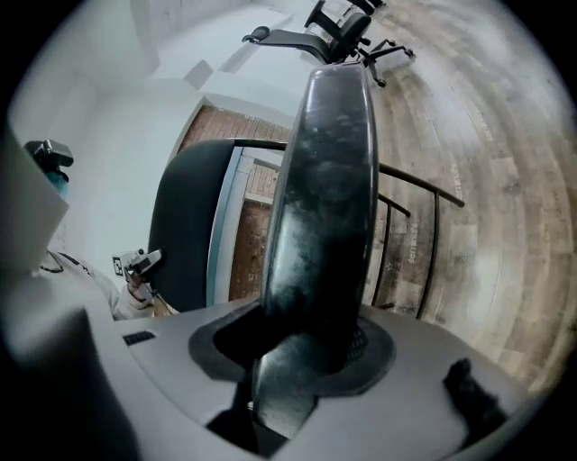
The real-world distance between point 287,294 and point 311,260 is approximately 2.3 centimetres.
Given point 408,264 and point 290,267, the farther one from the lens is point 408,264.
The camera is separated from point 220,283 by 44.2 centimetres.
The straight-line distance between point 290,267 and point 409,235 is 72.0 centimetres.
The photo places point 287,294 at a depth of 6.9 centimetres.
